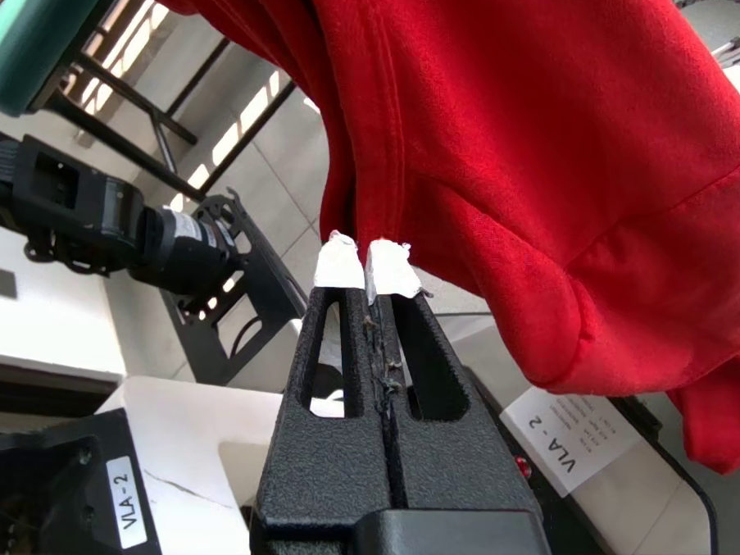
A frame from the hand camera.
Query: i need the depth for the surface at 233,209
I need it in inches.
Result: 24.4 inches
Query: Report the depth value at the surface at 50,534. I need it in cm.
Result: 23.2 centimetres
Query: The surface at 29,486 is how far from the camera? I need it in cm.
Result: 23.9 centimetres
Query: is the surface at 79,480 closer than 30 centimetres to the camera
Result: Yes
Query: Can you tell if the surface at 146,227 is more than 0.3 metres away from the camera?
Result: Yes
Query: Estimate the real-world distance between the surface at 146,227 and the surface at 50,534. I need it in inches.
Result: 14.0 inches
